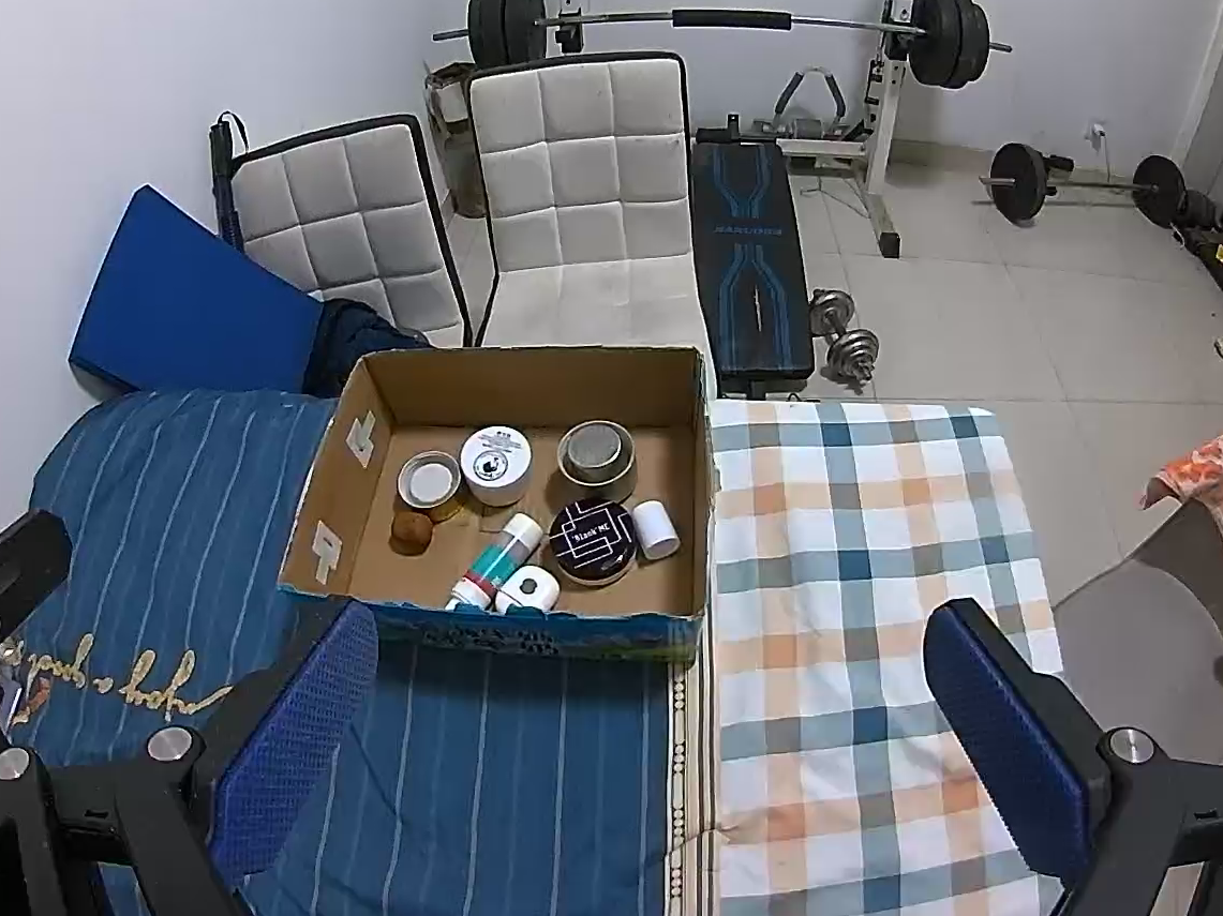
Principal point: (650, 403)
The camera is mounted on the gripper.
x, y, z in inches of the teal-banded tube relative to the camera (x forward, y left, z up)?
(21.8, 5.2, -5.1)
